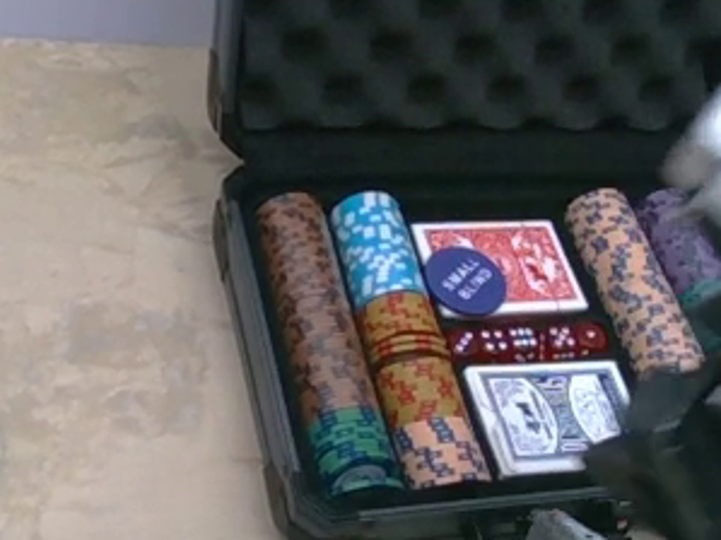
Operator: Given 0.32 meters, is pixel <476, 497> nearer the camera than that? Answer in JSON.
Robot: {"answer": false}
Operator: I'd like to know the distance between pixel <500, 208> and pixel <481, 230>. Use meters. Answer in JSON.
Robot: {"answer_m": 0.020}
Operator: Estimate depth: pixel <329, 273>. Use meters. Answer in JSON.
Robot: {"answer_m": 0.540}
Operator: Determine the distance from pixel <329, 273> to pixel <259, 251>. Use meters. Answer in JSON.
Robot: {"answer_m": 0.040}
